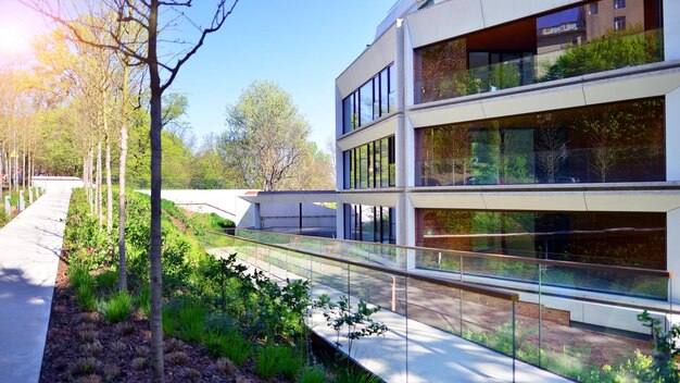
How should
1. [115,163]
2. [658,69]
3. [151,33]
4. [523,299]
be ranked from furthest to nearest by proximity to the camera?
[115,163] > [658,69] > [523,299] > [151,33]

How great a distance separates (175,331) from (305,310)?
1656 mm

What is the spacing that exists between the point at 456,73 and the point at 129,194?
19726 mm

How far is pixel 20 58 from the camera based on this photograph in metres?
15.8

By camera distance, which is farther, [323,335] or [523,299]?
[323,335]

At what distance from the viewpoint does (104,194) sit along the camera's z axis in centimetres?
2506

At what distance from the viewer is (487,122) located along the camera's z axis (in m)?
16.8

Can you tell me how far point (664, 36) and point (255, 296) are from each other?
1241 centimetres

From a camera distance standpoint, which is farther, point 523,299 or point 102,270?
point 102,270

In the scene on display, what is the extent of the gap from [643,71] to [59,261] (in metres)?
15.0

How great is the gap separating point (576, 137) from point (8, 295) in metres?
15.4

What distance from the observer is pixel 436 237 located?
17516 mm

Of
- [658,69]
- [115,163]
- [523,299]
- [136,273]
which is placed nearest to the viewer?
[523,299]

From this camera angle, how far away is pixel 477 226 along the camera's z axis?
16.7m

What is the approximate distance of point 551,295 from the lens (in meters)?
6.77

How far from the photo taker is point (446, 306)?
659cm

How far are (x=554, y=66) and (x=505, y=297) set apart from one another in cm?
1185

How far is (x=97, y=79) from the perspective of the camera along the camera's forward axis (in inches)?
393

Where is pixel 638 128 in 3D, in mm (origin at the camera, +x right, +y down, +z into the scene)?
(8863, -1857, 13688)

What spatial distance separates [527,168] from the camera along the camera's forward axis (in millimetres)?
14758

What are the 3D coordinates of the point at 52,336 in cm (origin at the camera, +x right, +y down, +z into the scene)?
(-327, 165, 523)

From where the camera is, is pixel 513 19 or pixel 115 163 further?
pixel 115 163

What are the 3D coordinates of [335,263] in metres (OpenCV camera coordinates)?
(-0.08, 1.24, 7.90)
